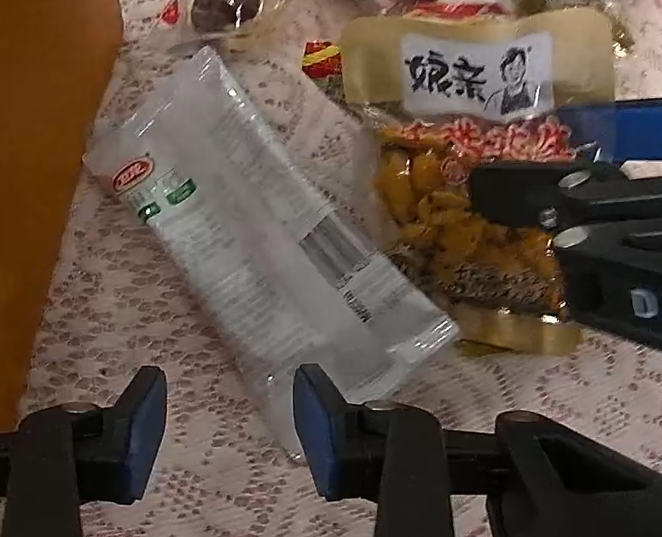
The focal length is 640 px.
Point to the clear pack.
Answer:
[262,224]

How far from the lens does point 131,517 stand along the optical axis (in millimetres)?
176

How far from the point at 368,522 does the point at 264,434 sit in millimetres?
43

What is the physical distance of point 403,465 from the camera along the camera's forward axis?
0.09 metres

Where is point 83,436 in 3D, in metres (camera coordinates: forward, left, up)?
(0.098, 0.040, -0.029)

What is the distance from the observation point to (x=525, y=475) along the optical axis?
83mm

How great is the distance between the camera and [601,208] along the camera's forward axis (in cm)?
12.2

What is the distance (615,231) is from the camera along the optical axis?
0.367ft

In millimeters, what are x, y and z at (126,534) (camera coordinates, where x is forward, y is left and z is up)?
(173, 59, -82)

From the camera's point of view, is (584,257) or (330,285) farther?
(330,285)

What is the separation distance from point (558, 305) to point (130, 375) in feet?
0.47

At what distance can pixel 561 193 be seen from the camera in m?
0.14

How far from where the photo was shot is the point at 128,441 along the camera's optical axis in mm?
101

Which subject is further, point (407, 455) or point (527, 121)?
point (527, 121)

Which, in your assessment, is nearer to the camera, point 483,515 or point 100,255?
point 483,515

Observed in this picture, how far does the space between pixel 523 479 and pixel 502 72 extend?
142mm

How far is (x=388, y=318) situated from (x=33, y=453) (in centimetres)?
12.4

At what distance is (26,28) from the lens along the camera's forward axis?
15.4 centimetres
